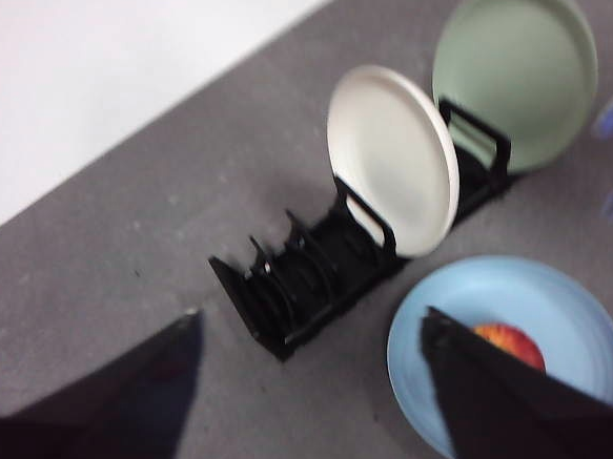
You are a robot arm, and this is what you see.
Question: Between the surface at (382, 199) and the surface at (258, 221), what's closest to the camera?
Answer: Should be the surface at (382, 199).

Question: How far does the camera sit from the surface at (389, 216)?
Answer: It's roughly 21.2 in from the lens.

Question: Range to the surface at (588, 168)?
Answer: It's about 20.8 in away.

